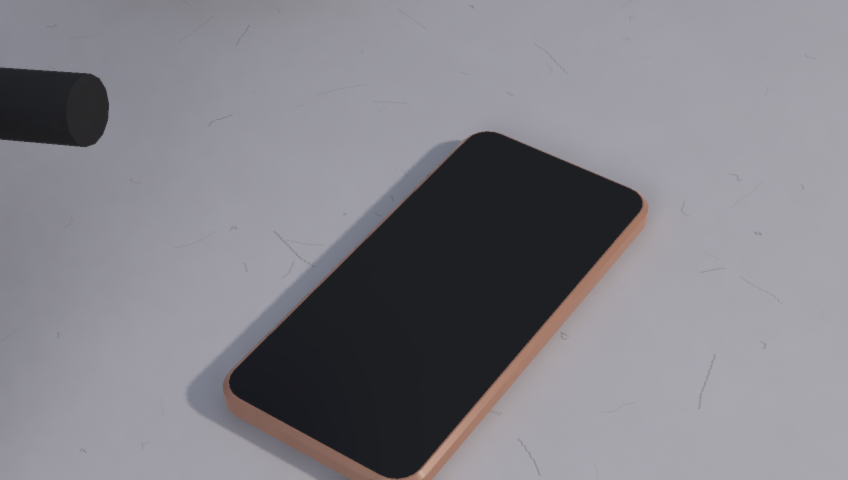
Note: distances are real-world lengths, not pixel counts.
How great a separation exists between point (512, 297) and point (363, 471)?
3.16 inches

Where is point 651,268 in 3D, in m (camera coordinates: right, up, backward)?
(0.074, -0.009, -0.525)

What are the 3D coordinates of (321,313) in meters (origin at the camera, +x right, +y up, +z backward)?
(-0.032, -0.023, -0.501)

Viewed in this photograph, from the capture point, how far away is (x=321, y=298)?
506mm

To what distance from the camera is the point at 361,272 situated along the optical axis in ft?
1.685

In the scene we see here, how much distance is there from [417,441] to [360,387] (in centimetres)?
2.7

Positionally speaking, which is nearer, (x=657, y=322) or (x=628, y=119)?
(x=657, y=322)

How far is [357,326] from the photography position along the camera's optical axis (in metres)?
0.497

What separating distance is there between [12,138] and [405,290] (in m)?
0.129

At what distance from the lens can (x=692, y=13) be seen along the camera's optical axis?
624 millimetres

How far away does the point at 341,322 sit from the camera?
19.61 inches

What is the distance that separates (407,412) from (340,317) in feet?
0.143

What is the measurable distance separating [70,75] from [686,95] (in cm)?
22.7

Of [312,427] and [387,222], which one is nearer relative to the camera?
[312,427]

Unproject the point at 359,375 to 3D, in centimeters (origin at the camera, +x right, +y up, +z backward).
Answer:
(-1.9, -4.0, -48.2)

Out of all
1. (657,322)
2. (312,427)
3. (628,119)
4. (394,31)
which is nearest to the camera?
(312,427)

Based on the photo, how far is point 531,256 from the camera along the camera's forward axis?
1.698 feet

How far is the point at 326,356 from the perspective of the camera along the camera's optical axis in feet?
1.601

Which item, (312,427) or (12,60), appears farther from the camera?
(12,60)

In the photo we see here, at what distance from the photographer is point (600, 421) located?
1.572 ft

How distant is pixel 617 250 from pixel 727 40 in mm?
130

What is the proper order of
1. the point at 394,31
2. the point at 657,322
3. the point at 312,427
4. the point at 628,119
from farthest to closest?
1. the point at 394,31
2. the point at 628,119
3. the point at 657,322
4. the point at 312,427

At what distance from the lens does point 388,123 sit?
57.9cm
